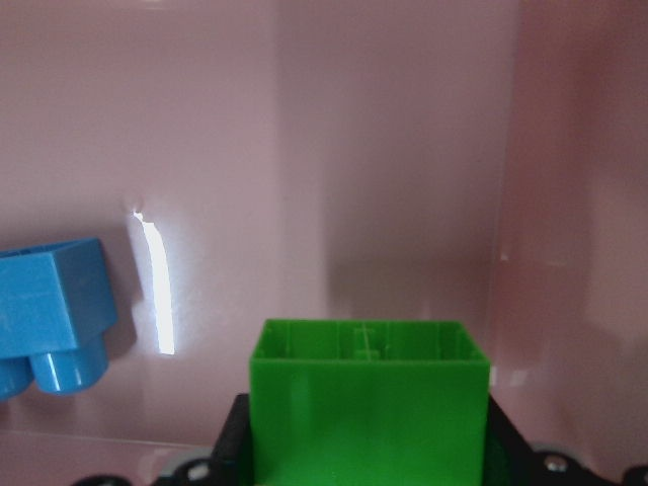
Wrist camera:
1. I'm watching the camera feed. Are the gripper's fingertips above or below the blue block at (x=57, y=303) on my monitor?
Below
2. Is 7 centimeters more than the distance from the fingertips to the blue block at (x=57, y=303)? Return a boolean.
False
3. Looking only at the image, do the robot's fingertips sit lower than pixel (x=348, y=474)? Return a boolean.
False
